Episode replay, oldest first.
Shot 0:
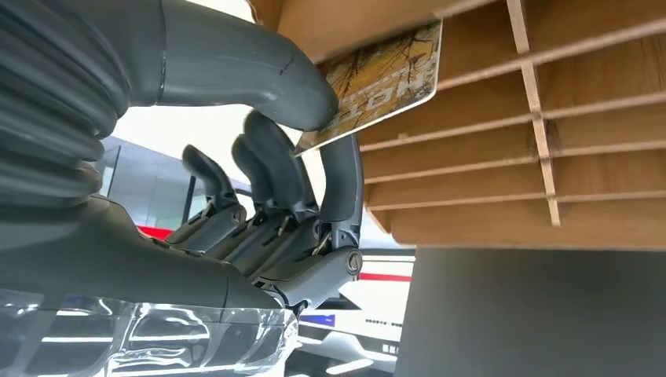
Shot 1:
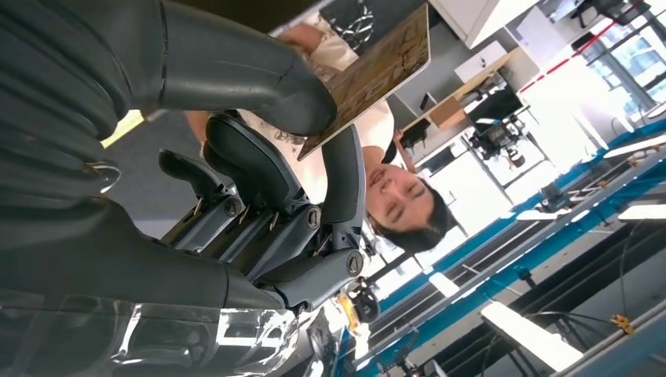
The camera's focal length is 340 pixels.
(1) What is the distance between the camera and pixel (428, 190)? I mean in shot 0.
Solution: 19.0 cm
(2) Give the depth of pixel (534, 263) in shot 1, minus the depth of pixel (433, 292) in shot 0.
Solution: 356.3 cm
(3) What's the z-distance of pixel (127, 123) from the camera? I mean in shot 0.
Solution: 40.1 cm
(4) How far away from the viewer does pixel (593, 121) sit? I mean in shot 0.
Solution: 13.2 cm
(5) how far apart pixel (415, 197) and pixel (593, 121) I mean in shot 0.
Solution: 8.9 cm
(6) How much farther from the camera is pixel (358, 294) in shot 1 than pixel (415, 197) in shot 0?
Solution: 190.6 cm
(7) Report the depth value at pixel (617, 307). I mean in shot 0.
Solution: 18.9 cm
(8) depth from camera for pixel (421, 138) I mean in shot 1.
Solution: 266.4 cm
